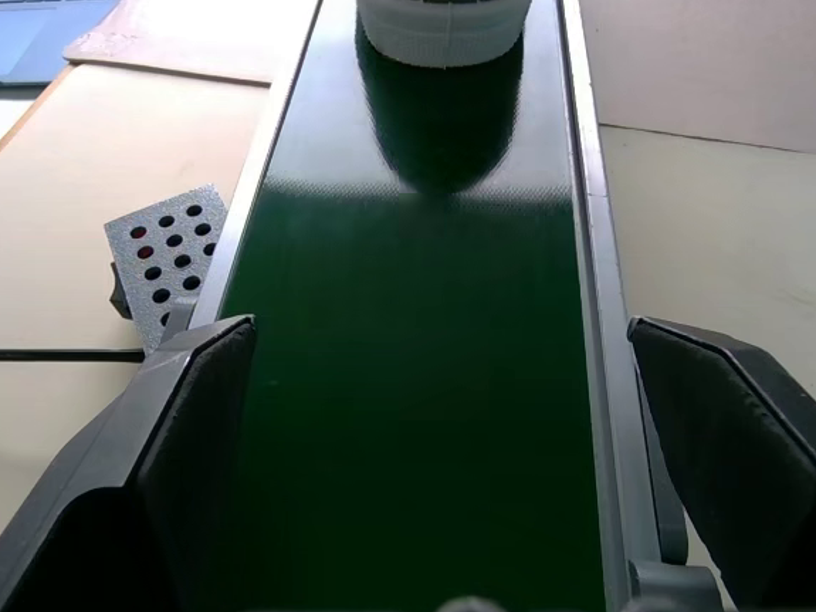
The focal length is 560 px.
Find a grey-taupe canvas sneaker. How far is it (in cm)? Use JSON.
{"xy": [478, 4], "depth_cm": 18.0}
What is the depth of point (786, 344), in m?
0.18
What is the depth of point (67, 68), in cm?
30.1
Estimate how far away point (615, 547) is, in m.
0.11
